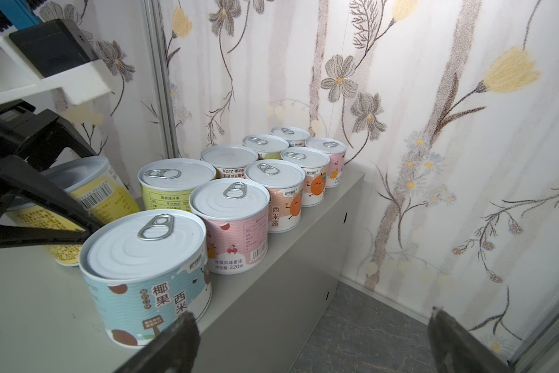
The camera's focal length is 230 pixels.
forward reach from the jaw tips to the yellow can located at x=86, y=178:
0.122 meters.
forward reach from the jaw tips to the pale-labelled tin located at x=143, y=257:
0.061 meters.
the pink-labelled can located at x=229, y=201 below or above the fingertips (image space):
Above.
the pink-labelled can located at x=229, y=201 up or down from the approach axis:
Down.
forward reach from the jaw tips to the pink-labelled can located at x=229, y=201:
0.140 meters.
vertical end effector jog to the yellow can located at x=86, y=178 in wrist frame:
Up 0.008 meters.
